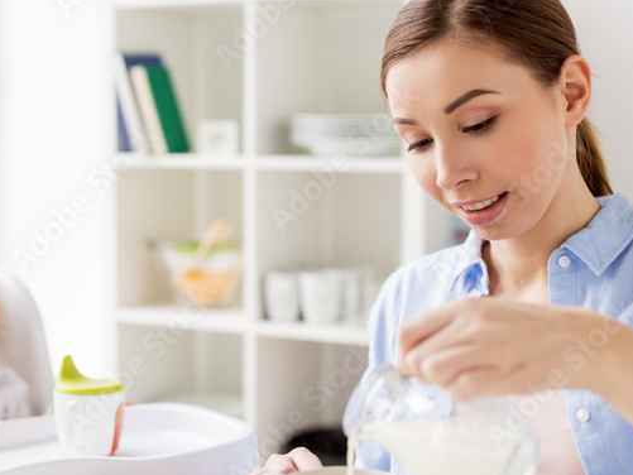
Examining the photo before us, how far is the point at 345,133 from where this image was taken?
235cm

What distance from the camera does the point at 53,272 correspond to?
2914mm

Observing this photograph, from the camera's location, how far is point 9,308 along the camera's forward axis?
1.91m

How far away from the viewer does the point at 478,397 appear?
2.76 feet

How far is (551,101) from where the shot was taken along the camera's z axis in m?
1.24

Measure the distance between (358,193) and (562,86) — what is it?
146 centimetres

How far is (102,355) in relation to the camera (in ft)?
8.78

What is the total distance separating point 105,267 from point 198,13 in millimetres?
719

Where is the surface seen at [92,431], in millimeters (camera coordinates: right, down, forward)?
(-308, 268, 1442)

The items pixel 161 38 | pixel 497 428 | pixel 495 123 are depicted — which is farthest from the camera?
pixel 161 38

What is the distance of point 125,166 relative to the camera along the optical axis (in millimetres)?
2540

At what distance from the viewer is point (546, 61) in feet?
4.05

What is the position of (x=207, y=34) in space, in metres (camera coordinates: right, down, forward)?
(-0.29, -0.55, 2.81)

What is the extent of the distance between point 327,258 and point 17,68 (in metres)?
1.03

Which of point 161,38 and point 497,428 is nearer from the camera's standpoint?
point 497,428

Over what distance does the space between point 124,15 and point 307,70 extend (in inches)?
18.8

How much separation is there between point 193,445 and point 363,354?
1.20 m

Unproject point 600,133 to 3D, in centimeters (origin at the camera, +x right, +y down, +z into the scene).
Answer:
(64, -24, 245)

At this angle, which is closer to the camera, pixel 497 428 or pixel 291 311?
pixel 497 428

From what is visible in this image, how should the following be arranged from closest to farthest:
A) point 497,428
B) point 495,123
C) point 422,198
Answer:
point 497,428 → point 495,123 → point 422,198

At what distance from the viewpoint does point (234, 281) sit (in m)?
2.65

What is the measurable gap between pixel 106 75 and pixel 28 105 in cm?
49

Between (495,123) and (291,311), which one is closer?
(495,123)
